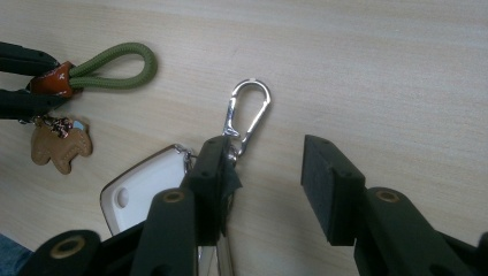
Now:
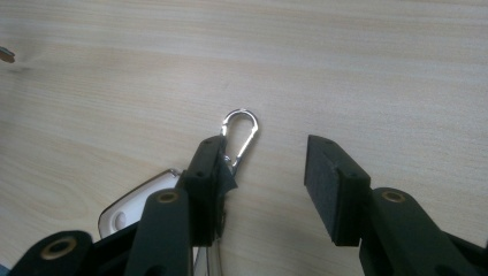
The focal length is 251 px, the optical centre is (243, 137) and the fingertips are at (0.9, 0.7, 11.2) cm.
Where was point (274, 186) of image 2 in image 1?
[286, 164]
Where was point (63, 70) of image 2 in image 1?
[51, 31]
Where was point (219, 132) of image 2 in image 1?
[227, 104]
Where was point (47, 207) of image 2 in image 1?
[46, 181]
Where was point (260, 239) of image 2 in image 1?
[270, 218]
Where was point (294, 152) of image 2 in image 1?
[309, 128]
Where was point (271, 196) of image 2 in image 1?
[281, 174]
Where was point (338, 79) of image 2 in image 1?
[363, 46]
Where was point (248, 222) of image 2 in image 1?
[257, 201]
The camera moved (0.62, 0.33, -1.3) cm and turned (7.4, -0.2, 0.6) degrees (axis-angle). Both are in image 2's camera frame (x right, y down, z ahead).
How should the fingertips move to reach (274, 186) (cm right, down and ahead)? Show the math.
Match in image 1: (286, 164)
Lens distortion: small
Corrected for the turn = (286, 164) rotated by (-7.4, 0.2, -0.6) degrees = (288, 197)
Parallax in x = 288 - 274 = 14 px
Pixels from centre = 288 - 243 = 45 px
Depth = (focal length × move right - pixels from centre × move ahead) / parallax = (251 × 0.62 - 45 × (-1.3)) / 14 = (155.62 - (-58.5)) / 14 = 214.12 / 14 = 15.3 cm
Right of the camera = (x - centre x) × depth / focal length = (274 - 243) × 15.3 / 251 = 1.9 cm
Down from the camera = (y - centre y) × depth / focal length = (186 - 137) × 15.3 / 251 = 3.0 cm
From the fingertips = (right, down, depth) - fingertips = (1.9, 3.0, 15.3) - (0.9, 0.7, 11.2) = (1.0, 2.3, 4.1) cm
Would closing now pinch that exact spot? no
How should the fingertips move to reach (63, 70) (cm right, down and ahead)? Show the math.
Match in image 1: (51, 31)
Lens distortion: small
Corrected for the turn = (51, 31) rotated by (-7.4, 0.2, -0.6) degrees = (60, 70)
Parallax in x = 60 - 63 = -3 px, too small to triangulate
Estimated depth ≈ 21.3 cm
Right of the camera ≈ -15.4 cm
Down from the camera ≈ -5.8 cm
From the fingertips = (right, down, depth) - fingertips = (-15.4, -5.8, 21.3) - (0.9, 0.7, 11.2) = (-16.3, -6.5, 10.1) cm
Would closing now pinch that exact spot? no
